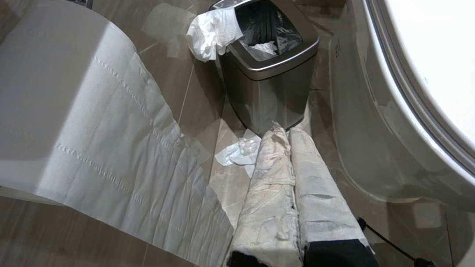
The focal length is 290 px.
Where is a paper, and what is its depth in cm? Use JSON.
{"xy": [83, 147], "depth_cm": 14.3}
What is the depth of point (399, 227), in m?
0.669
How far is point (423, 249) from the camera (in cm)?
64.7
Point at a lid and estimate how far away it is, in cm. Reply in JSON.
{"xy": [464, 33], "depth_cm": 34.9}
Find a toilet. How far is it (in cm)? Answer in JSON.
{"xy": [435, 47], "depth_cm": 34.2}
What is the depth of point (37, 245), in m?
0.235
